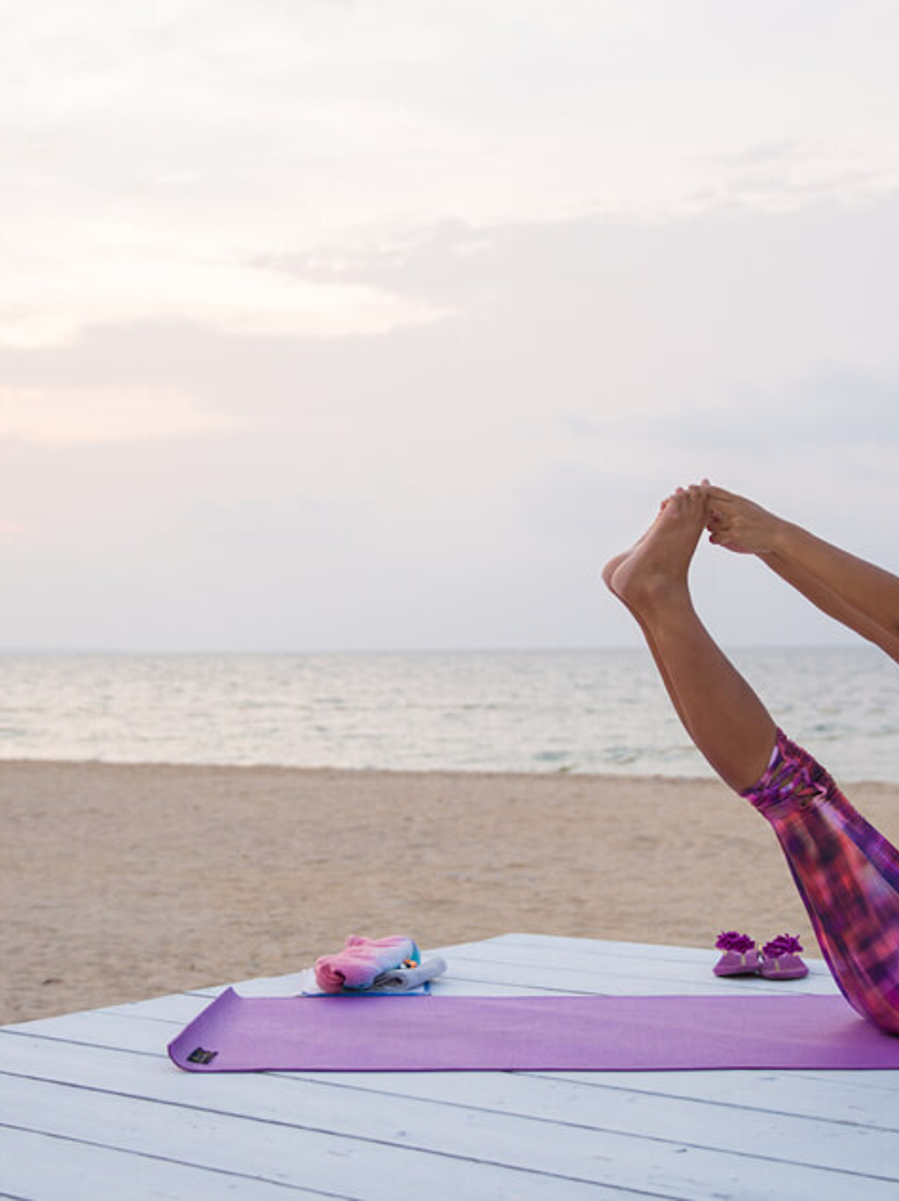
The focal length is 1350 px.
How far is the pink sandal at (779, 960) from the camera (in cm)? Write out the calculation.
Opposite edges: (757, 967), (808, 967)
Physical size ~ 12.2 cm
Apparent size = 808 - 757 = 51 px
Distance = focal length * physical size / apparent size = 1350 * 12.2 / 51 = 322.9 cm
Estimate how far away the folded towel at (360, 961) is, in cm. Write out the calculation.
Opposite edges: (316, 985), (413, 940)
Physical size ~ 24.1 cm
Apparent size = sqrt((413 - 316)**2 + (985 - 940)**2) = 107 px
Distance = focal length * physical size / apparent size = 1350 * 24.1 / 107 = 304.1 cm
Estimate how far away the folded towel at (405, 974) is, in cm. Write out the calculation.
Opposite edges: (369, 991), (446, 967)
Physical size ~ 18.2 cm
Apparent size = sqrt((446 - 369)**2 + (991 - 967)**2) = 81 px
Distance = focal length * physical size / apparent size = 1350 * 18.2 / 81 = 303.3 cm
